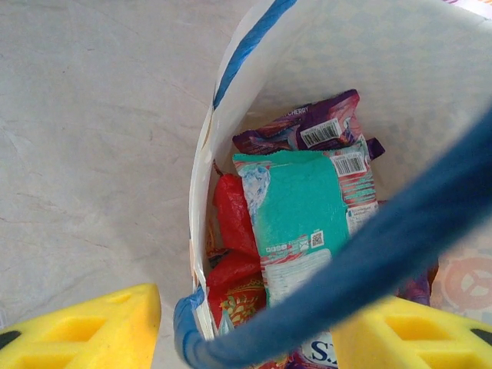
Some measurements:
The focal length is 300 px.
Query: Is the bag at (x=413, y=58) sitting left or right of the fingertips? Answer in JSON.
Result: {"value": "right"}
Query: In the gripper's own coordinates, how far up or down is the bag at (x=413, y=58) from its approach axis? I need it in centimetres. A rough figure will do. Answer in JSON. Positive means up.
Result: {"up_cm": 6}
Query: Moving forward 30 cm along where it's aimed, does the hand stay short of the bag at (x=413, y=58)? Answer in JSON.
Result: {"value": false}
